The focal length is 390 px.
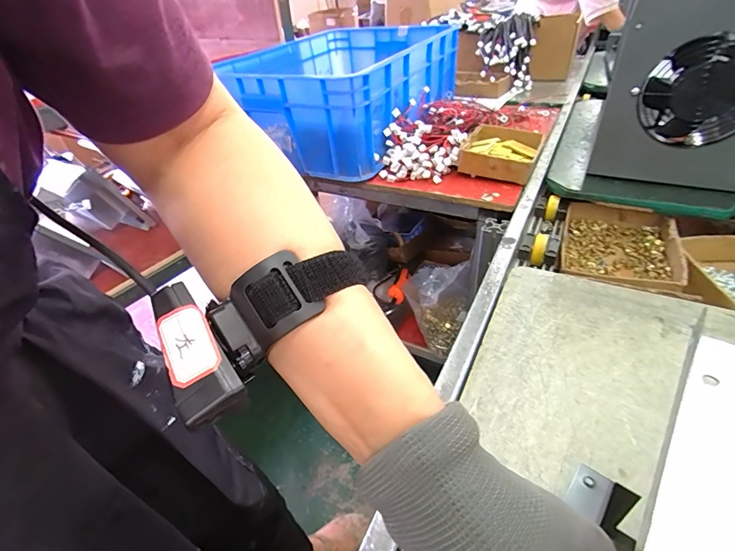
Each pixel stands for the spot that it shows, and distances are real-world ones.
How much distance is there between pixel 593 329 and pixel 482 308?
0.12 m

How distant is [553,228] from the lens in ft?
2.18

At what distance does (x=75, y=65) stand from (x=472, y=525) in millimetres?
235

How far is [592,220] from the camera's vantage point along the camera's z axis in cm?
67.3

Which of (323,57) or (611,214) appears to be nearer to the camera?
(611,214)

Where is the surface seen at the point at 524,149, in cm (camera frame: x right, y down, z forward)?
(31.4, -25.2, 78.3)

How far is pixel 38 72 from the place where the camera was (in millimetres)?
157

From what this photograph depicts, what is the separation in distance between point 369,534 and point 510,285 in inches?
12.68

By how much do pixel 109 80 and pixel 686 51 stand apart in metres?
0.73

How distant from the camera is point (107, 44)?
16.0 cm

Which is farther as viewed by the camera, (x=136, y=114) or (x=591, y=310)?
(x=591, y=310)

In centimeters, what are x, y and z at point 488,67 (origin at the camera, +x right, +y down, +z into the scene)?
(34.7, -59.8, 112.0)

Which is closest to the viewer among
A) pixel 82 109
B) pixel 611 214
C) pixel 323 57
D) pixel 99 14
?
pixel 99 14

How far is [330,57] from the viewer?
3.935 ft

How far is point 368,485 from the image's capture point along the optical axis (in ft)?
0.57

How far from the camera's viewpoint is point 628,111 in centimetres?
60.7

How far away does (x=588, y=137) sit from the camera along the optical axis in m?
0.83

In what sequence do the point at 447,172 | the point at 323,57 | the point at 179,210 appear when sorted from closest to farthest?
the point at 179,210
the point at 447,172
the point at 323,57

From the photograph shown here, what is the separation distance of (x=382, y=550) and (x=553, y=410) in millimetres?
185

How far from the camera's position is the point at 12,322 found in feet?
0.63

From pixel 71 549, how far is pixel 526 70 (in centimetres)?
130.5

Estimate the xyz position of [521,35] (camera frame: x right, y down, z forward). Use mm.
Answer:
(415, -648, 1054)

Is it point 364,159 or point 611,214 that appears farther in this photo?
point 364,159
